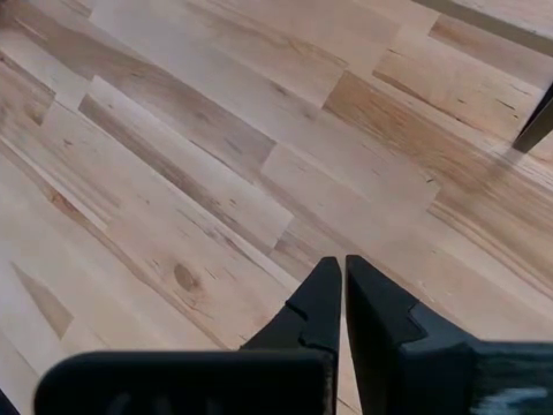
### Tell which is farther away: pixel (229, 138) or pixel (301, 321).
pixel (229, 138)

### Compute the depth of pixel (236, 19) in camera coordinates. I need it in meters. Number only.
0.355

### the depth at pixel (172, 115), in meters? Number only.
0.378

